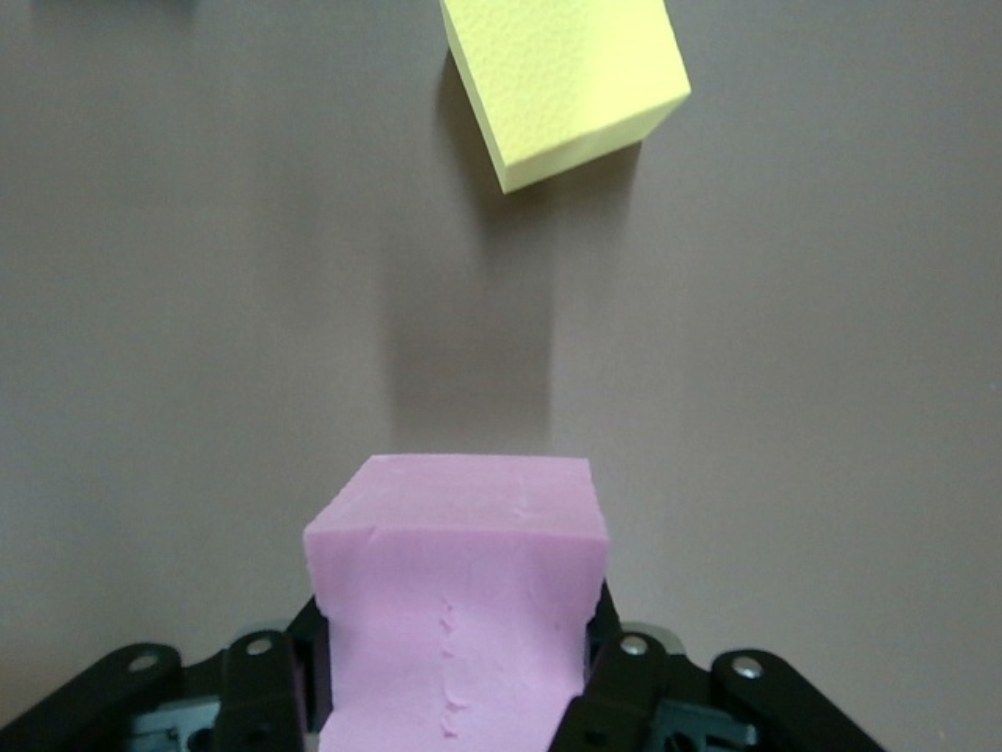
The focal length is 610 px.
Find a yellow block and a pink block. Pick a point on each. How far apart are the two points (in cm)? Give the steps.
Yellow block: at (572, 79), depth ≈ 18.0 cm
Pink block: at (457, 564), depth ≈ 12.3 cm
Difference across the image ≈ 13.1 cm
Depth difference = 18.0 - 12.3 = 5.7 cm
Total distance = √(difference across the image² + depth difference²) = √(13.1² + 5.7²) = 14.3 cm
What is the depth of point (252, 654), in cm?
11.2
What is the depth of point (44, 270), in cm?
24.9
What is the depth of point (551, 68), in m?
0.179
